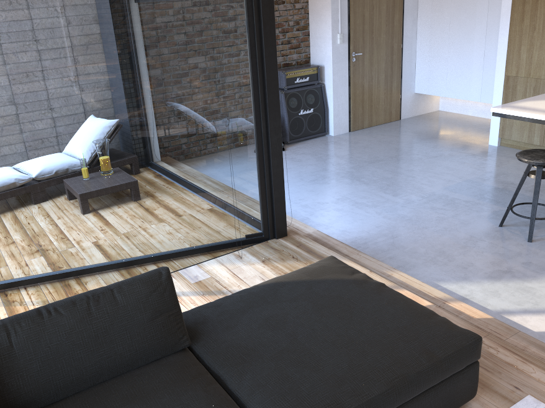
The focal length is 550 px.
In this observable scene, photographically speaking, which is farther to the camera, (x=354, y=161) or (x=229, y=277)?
(x=354, y=161)

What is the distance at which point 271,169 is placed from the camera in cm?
390

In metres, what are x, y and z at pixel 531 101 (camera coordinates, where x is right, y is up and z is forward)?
(2.17, 0.86, 4.66)

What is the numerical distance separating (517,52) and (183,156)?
430cm

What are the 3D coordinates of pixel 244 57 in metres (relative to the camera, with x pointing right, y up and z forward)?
(-0.18, 0.96, 3.63)

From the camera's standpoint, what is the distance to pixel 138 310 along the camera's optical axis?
2164 millimetres

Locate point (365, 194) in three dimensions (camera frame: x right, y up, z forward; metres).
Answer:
(0.91, 0.09, 5.42)

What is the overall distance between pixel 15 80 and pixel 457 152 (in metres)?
4.91

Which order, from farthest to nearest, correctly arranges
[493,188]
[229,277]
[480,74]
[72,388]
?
[480,74] > [493,188] > [229,277] > [72,388]

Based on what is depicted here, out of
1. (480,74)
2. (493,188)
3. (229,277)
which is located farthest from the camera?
(480,74)

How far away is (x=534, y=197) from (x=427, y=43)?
4228 millimetres

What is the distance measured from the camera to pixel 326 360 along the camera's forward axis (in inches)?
84.2

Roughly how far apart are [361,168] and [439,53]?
2596 mm

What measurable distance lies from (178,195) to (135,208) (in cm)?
31

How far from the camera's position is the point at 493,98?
653cm

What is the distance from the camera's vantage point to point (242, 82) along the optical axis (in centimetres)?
368

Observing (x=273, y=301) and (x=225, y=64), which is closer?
(x=273, y=301)

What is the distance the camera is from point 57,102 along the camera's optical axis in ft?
11.1

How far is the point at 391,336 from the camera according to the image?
2.26 meters

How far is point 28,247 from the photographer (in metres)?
3.63

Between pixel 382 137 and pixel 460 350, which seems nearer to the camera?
pixel 460 350

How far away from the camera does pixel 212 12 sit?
3483mm

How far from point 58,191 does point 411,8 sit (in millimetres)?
5952
